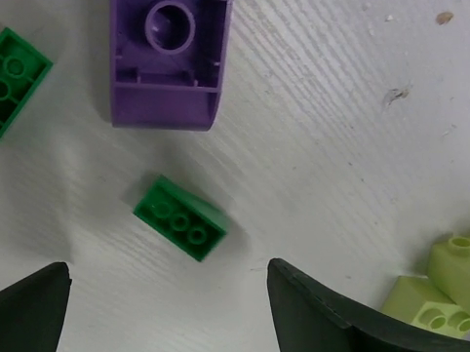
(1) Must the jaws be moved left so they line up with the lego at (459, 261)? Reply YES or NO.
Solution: NO
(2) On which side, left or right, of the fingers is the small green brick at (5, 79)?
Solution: Left, judging by the image.
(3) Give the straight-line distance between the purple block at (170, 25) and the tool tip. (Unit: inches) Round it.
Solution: 3 inches in a straight line.
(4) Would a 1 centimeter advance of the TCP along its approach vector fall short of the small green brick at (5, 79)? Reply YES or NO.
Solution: YES
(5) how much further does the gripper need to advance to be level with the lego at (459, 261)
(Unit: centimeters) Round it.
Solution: Close to 1 centimeter.
